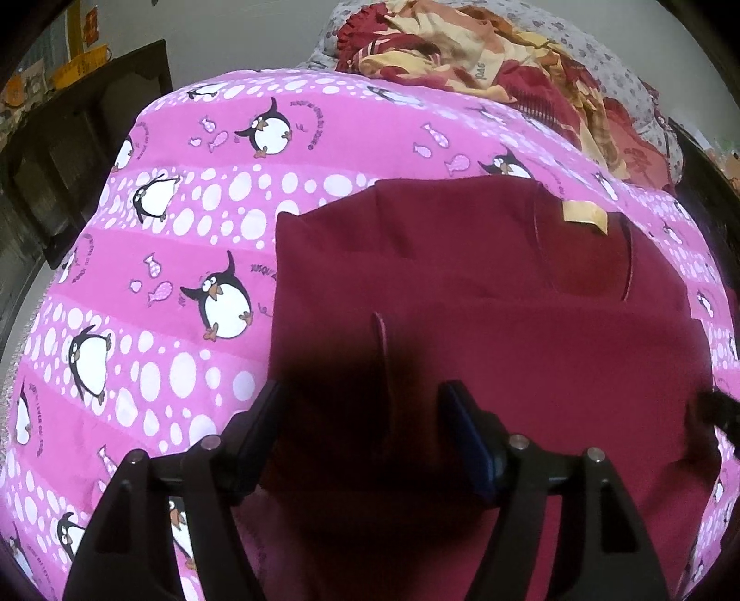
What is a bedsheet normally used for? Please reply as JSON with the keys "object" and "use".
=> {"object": "bedsheet", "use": "covering a mattress so it stays clean and is comfortable to lie on"}
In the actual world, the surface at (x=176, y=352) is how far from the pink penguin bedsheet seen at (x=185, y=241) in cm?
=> 8.2
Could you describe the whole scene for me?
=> A maroon garment is laid out on a pink sheet printed with cartoon penguins, fish and white spots. Black gripper fingers reach in from the bottom and right of the view, and a heap of patterned red, yellow and cream fabric sits at the back. Dark furniture with some clutter on it stands to the left.
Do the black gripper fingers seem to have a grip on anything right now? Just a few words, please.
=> No, nothing appears to be gripped
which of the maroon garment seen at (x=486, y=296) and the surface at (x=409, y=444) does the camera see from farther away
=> maroon garment seen at (x=486, y=296)
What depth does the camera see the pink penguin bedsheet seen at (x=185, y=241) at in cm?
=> 16.9
